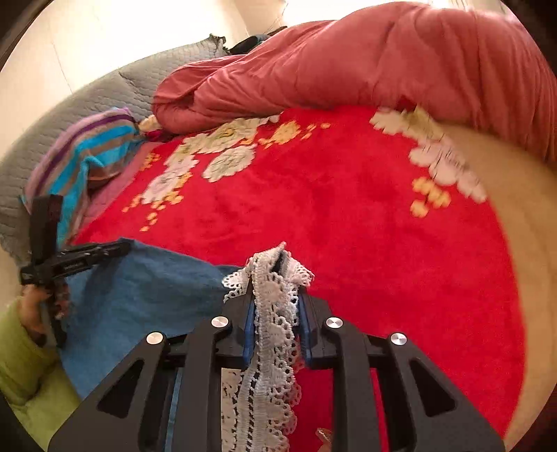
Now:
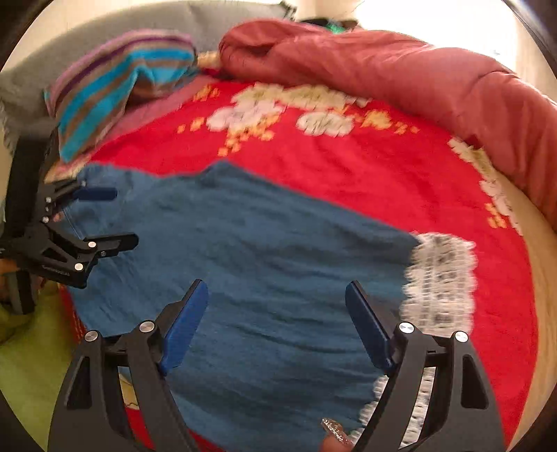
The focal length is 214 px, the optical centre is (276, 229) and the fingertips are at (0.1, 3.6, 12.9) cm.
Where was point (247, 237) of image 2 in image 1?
[134, 311]
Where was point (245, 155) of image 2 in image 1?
[157, 226]
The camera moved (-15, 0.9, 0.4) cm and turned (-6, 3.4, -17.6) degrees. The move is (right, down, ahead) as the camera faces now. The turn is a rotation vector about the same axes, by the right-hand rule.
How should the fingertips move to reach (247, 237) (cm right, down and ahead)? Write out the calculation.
Match in image 1: (134, 311)
Lens distortion: too large to triangulate
Depth ≈ 18.3 cm
Right of the camera = (x - centre x) * depth / focal length = (247 - 276) * 18.3 / 214 = -2.5 cm
Down from the camera = (y - centre y) * depth / focal length = (237 - 229) * 18.3 / 214 = 0.7 cm
Offset = (right, down, depth) - fingertips = (-2.5, 0.7, 18.3) - (0.1, 3.6, 12.9) = (-2.6, -2.9, 5.4) cm
Between the fingers? no
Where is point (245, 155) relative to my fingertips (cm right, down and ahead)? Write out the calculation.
Match in image 1: (157, 226)
Lens distortion: too large to triangulate
Depth ≈ 29.1 cm
Right of the camera ≈ -4.4 cm
Down from the camera ≈ -10.5 cm
Offset = (right, down, depth) - fingertips = (-4.4, -10.5, 29.1) - (0.1, 3.6, 12.9) = (-4.5, -14.1, 16.2) cm
Between the fingers? no
